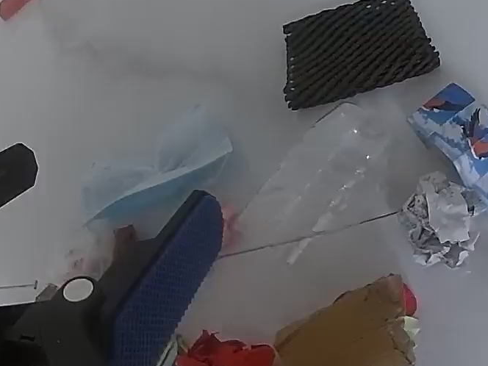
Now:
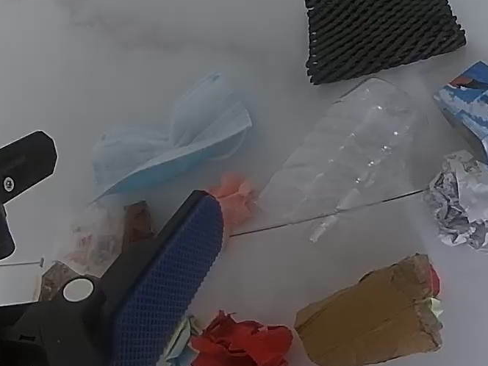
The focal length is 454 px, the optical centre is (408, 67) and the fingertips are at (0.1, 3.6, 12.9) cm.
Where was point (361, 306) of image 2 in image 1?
[337, 326]
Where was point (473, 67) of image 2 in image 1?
[446, 89]
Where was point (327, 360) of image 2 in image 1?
out of view
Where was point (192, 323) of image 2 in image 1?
[179, 342]
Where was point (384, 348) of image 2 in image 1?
out of view
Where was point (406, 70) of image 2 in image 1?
[380, 93]
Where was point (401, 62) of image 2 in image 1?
[376, 86]
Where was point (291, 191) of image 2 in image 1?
[269, 215]
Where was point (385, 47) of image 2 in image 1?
[360, 71]
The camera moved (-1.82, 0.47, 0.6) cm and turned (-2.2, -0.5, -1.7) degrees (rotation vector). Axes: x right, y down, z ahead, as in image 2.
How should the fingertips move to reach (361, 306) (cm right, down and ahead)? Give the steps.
Same point in image 1: (337, 326)
Lens distortion: too large to triangulate
Depth by eye ≈ 23.2 cm
Right of the camera ≈ -2.7 cm
Down from the camera ≈ 13.7 cm
From the fingertips = (right, down, depth) - fingertips = (-2.7, 13.7, 23.2) - (0.1, 3.6, 12.9) = (-2.8, 10.1, 10.3) cm
Would the fingertips close on that exact spot? no
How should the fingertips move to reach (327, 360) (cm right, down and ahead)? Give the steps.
Same point in image 1: out of view, so can't triangulate
Depth by eye ≈ 22.1 cm
Right of the camera ≈ -4.7 cm
Down from the camera ≈ 17.1 cm
From the fingertips = (right, down, depth) - fingertips = (-4.7, 17.1, 22.1) - (0.1, 3.6, 12.9) = (-4.8, 13.5, 9.2) cm
Would the fingertips close on that exact spot? no
